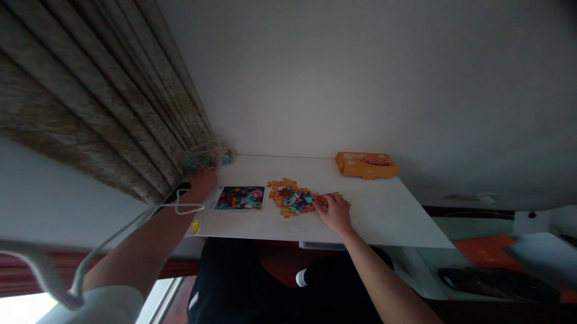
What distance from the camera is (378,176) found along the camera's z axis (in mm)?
593

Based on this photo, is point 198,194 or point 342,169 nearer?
point 198,194

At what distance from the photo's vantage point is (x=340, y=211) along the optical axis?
0.41 meters

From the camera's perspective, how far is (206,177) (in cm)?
46.3

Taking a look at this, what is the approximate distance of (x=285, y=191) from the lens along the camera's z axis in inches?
19.90

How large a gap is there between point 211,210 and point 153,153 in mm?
281

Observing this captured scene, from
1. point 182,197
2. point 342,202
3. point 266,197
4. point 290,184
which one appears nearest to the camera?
point 182,197

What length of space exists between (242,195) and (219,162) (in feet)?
0.77

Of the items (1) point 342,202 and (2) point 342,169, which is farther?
(2) point 342,169

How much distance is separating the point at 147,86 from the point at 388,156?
904 mm

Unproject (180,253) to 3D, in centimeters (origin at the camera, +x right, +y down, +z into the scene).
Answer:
(-35.3, 40.4, 47.0)

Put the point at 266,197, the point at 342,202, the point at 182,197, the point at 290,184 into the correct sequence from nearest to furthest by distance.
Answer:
the point at 182,197, the point at 342,202, the point at 266,197, the point at 290,184

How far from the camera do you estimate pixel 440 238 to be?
416mm

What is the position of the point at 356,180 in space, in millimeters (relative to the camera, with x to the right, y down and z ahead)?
(296, 98, 587)

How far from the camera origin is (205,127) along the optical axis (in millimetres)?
567

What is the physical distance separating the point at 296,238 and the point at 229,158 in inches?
19.42

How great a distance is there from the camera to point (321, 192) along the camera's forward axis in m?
0.52

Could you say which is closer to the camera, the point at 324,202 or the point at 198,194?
the point at 198,194

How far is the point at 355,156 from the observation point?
2.077 feet

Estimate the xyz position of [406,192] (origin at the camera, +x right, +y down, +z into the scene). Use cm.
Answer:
(46.9, 15.3, 54.7)

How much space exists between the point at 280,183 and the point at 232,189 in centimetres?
18.3

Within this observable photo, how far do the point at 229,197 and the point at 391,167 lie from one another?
679mm

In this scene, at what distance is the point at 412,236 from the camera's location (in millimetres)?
419
